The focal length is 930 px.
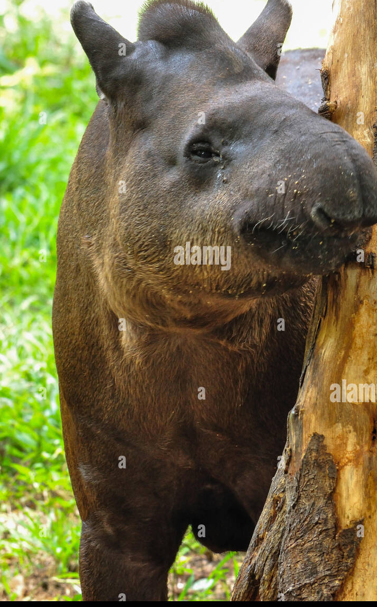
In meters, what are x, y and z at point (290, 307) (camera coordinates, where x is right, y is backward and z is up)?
(0.42, -3.87, -0.02)

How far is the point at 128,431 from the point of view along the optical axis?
13.3 feet

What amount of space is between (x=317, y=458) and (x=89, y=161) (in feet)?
5.71

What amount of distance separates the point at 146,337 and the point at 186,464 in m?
0.68

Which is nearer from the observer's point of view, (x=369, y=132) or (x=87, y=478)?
(x=369, y=132)

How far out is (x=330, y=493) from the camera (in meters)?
3.10

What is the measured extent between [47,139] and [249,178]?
673 centimetres

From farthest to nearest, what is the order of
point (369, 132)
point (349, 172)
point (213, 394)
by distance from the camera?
point (213, 394), point (369, 132), point (349, 172)

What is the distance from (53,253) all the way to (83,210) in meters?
4.06

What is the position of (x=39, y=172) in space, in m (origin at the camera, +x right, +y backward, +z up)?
(-1.45, -9.05, 1.27)

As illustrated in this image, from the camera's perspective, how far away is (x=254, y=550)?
3.33 metres

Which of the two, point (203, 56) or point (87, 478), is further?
point (87, 478)

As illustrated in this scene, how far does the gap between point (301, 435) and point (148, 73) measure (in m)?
1.51

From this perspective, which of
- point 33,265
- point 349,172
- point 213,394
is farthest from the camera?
point 33,265

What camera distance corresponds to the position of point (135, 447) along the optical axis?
409 centimetres

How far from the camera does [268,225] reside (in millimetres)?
2937

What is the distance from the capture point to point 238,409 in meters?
3.97

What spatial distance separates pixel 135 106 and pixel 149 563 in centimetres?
212

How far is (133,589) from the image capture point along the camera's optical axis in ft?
14.2

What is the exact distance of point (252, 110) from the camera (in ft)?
10.1

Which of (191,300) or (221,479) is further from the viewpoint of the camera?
(221,479)

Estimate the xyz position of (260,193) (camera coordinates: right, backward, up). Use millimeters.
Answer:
(229, -2935, 347)
